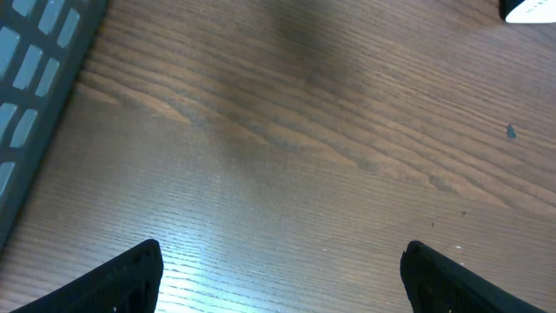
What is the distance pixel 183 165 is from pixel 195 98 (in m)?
0.060

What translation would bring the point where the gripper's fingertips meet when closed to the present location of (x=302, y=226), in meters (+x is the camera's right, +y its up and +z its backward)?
(0.022, -0.031, -0.167)

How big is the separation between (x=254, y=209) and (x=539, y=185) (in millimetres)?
318

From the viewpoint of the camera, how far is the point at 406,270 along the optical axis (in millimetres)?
93

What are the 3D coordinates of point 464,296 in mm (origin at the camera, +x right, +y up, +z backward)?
(42, -32, -64)

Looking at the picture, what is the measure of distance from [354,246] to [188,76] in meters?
0.221

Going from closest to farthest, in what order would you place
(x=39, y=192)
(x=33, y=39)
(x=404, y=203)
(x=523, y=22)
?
(x=33, y=39)
(x=39, y=192)
(x=404, y=203)
(x=523, y=22)

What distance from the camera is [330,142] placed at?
10.64 inches

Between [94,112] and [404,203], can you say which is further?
[404,203]

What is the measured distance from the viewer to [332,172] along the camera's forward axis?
0.269 metres

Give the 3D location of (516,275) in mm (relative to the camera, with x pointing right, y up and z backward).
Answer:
(255, -127, -301)

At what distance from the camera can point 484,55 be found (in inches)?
12.00

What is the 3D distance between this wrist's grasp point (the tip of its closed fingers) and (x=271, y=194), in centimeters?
16.4

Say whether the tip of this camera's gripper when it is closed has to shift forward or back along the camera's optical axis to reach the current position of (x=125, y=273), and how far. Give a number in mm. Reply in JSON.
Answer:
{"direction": "back", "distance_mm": 17}

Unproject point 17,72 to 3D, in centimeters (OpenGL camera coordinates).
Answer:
(-14.6, 4.7, -15.6)

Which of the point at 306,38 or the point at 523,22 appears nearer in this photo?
the point at 306,38

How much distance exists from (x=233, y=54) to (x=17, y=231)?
0.751 feet

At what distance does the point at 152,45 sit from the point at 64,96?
0.081 meters

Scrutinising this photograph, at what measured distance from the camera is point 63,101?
226 millimetres

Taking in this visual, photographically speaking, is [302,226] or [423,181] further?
[423,181]

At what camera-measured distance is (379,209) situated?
0.276 metres

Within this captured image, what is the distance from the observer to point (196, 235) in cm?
24.6

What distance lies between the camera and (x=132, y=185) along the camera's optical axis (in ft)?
0.783

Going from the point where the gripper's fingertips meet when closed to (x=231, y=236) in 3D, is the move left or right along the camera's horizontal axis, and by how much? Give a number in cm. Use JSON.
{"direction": "left", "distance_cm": 4.3}

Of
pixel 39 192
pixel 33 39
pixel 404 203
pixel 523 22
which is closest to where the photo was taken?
pixel 33 39

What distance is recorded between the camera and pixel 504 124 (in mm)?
306

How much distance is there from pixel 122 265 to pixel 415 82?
0.983 feet
